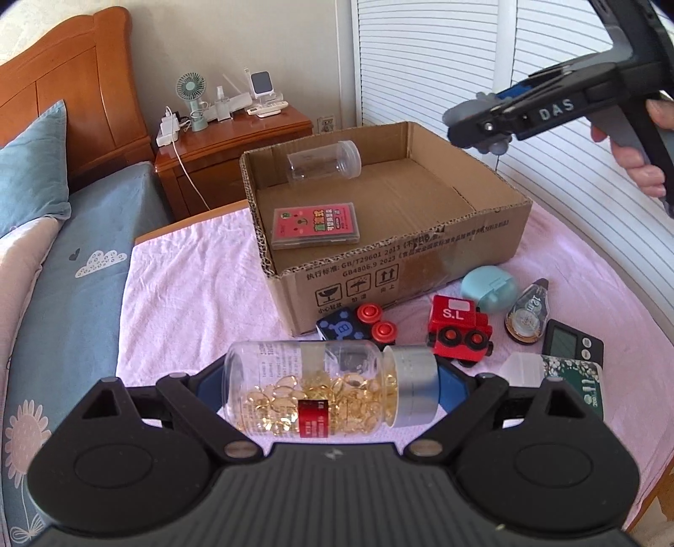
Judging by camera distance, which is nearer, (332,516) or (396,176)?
(332,516)

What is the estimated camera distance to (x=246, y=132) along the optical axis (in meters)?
0.803

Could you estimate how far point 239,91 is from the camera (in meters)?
1.006

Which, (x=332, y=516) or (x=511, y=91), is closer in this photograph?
(x=332, y=516)

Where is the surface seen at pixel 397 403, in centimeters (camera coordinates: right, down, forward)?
(2.4, 4.6, 11.3)

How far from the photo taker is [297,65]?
1032 millimetres

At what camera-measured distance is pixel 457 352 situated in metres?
0.220

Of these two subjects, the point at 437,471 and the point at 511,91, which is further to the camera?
the point at 511,91

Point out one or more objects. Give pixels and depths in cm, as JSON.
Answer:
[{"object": "box", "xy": [405, 269], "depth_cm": 24.7}]

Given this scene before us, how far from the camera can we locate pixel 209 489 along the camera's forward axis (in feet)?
0.151

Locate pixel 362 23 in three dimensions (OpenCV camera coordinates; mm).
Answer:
(110, -992, 893)

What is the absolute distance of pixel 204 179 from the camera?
2.681ft

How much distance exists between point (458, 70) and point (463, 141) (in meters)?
0.688

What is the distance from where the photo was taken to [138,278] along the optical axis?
32.8 centimetres

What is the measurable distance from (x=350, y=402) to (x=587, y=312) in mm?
293

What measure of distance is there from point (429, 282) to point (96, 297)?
524 mm

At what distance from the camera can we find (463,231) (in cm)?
23.9

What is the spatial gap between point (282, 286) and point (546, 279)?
0.263 metres
